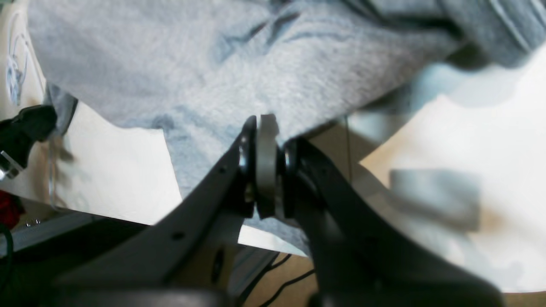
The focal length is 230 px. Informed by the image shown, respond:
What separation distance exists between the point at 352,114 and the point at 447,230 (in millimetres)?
91

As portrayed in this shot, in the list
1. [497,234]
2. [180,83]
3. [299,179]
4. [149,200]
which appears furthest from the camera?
[149,200]

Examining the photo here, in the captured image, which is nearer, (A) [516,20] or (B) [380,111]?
(A) [516,20]

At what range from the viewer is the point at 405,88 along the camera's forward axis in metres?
0.136

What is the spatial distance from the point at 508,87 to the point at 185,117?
21.1 centimetres

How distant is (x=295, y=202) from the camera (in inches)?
3.65

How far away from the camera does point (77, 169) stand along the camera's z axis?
36.5 cm

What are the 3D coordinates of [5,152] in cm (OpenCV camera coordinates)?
(-37.2, -0.2, 31.7)

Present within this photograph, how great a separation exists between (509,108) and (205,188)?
0.492 ft

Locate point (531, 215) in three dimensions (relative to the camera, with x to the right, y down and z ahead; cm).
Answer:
(13.5, 3.2, 12.0)

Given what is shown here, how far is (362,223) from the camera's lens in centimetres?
6.2

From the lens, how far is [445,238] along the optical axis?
142 millimetres

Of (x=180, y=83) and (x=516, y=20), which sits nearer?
(x=516, y=20)

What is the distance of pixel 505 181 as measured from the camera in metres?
0.122

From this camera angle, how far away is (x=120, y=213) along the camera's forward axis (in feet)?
1.076

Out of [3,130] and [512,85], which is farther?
[3,130]

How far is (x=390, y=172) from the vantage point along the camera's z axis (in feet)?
0.488

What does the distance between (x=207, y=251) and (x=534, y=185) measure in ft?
0.529

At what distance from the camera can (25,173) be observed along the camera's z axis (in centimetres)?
49.2

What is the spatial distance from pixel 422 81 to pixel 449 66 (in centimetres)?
1.4

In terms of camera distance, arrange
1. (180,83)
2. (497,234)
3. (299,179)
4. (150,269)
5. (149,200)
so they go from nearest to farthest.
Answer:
(150,269), (299,179), (497,234), (180,83), (149,200)

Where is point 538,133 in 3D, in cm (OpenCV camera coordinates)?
(13.0, -1.0, 11.3)

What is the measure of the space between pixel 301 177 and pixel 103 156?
0.334 metres
